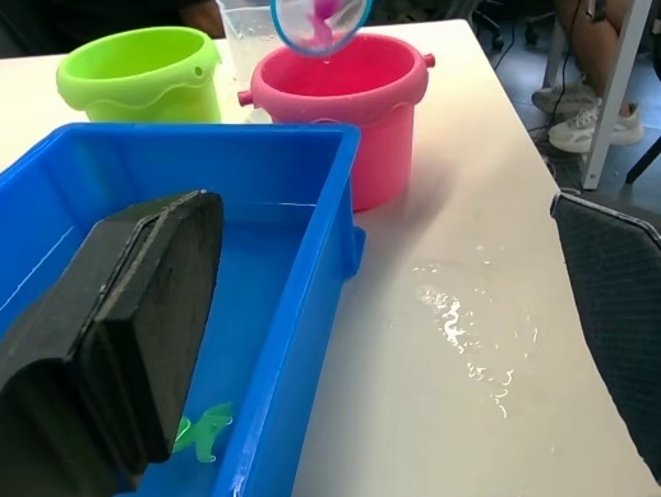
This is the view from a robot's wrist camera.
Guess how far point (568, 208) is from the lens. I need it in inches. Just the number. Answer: 3.5
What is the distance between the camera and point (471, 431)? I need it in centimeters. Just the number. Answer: 21.2
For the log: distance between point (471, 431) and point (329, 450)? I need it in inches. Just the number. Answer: 2.4
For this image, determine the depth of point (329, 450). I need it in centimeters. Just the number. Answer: 21.2
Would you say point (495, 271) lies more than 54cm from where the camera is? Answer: no
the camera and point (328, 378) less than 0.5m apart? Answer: yes
